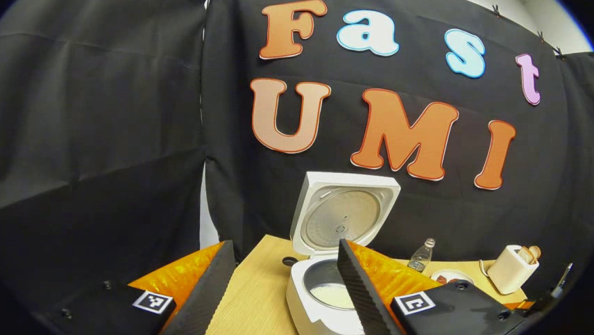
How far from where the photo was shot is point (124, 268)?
20.19 inches

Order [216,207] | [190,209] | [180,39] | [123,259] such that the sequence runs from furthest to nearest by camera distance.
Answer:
[216,207]
[190,209]
[180,39]
[123,259]

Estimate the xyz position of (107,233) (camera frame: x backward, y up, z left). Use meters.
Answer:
(-0.455, -0.239, 0.560)

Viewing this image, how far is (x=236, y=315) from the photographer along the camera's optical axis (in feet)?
1.400

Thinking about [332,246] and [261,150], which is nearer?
[332,246]

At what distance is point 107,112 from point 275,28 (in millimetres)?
733

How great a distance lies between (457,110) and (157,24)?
3.824 feet

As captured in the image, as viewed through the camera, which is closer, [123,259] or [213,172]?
[123,259]

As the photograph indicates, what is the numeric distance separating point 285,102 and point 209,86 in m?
0.370

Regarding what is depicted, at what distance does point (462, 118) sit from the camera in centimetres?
63.7

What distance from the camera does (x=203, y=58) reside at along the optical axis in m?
0.831

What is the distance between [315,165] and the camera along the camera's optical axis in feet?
2.728

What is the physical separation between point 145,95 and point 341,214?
712mm

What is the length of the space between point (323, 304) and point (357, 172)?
535 millimetres

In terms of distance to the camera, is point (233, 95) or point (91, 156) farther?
point (233, 95)

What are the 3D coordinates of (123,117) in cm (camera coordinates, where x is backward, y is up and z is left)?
(-49.5, 16.2, 51.3)

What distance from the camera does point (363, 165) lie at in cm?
76.7

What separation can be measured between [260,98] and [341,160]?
0.424 m

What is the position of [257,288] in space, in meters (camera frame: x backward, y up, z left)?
(-0.547, -0.400, 0.106)

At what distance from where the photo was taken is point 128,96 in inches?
19.54

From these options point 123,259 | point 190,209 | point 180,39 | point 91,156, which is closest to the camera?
point 91,156

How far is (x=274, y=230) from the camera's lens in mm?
1010

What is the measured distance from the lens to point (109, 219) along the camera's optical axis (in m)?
0.468
